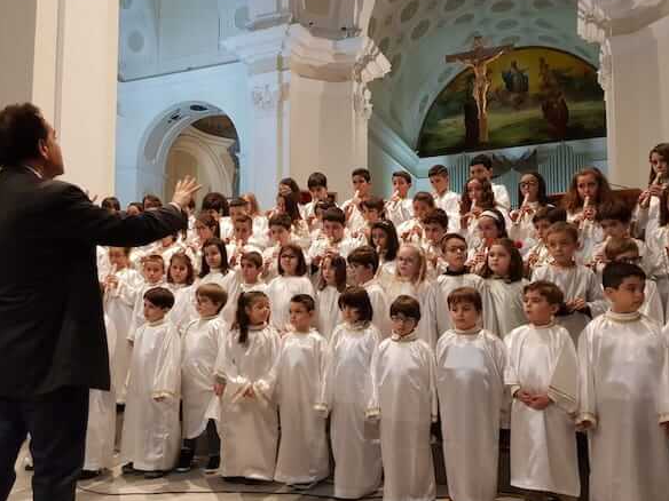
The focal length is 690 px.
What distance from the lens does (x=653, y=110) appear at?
32.1ft

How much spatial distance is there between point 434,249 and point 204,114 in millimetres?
10510

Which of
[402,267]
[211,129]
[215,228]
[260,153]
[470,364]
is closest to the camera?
[470,364]

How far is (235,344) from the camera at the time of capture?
4858mm

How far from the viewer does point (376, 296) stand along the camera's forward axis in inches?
198

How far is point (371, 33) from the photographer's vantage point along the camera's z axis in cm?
1446

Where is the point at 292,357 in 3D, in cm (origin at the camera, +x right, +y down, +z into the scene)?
(-29, 73, 472)

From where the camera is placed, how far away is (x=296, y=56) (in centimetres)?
1169

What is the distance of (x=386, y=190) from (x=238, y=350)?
1335 cm

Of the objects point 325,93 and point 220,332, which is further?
point 325,93

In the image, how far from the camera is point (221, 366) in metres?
4.83

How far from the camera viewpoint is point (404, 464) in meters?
4.11

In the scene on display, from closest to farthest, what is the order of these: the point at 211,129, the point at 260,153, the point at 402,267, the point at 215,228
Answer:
the point at 402,267
the point at 215,228
the point at 260,153
the point at 211,129

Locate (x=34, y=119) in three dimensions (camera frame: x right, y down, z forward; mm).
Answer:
(-1057, -463, 2431)

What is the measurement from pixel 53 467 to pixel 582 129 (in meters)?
18.5

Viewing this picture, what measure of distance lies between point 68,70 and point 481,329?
406 centimetres

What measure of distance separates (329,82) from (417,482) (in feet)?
30.0

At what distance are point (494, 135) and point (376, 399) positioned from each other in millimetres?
16323

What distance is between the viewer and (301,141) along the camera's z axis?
462 inches

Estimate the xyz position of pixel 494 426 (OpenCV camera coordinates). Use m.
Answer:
(0.93, 1.02, 4.02)

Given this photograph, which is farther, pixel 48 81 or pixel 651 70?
pixel 651 70

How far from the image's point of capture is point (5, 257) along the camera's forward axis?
2280mm
